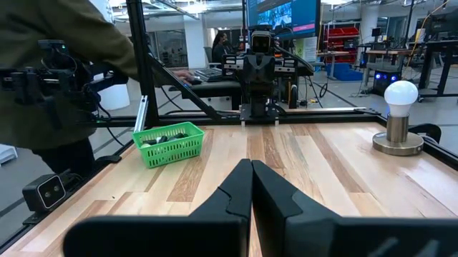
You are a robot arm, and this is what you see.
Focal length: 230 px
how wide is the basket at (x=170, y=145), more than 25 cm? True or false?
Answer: false
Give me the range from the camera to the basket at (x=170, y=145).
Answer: 0.521 m
